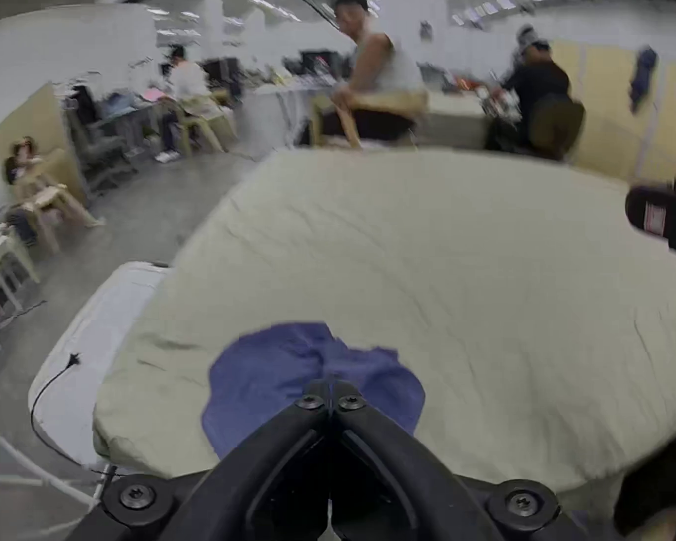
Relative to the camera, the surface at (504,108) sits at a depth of 154.9 centimetres.
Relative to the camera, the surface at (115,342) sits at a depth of 56.3 centimetres.
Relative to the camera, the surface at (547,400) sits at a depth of 30.2 centimetres.
